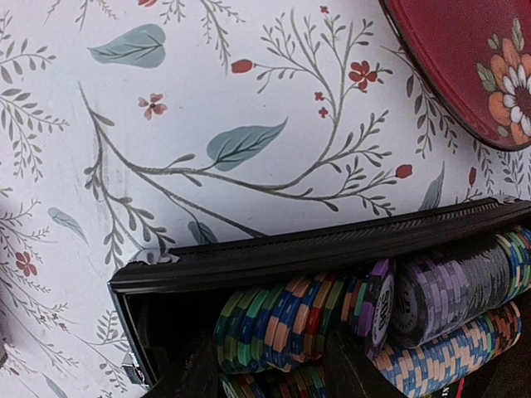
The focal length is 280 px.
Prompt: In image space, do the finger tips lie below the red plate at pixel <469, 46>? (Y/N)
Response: Y

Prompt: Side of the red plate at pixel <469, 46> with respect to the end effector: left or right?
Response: right

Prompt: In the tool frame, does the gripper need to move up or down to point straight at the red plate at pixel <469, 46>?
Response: up

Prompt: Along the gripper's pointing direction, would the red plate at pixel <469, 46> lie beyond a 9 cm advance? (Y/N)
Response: N

